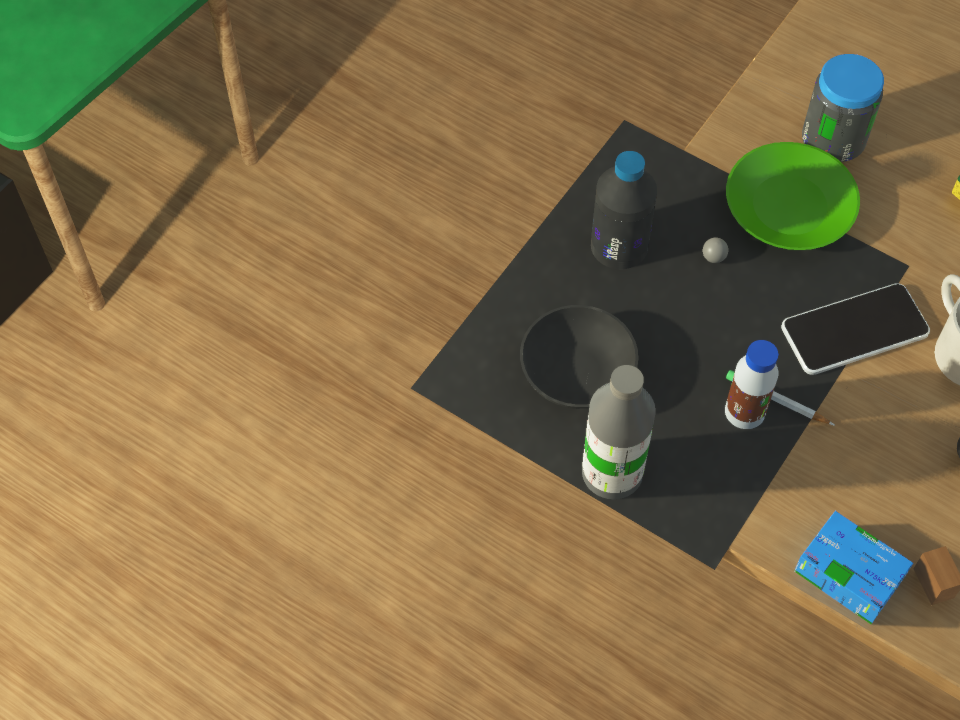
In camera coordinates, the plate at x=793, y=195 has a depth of 175 cm.
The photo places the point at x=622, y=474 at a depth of 152 cm.
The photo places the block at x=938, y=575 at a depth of 148 cm.
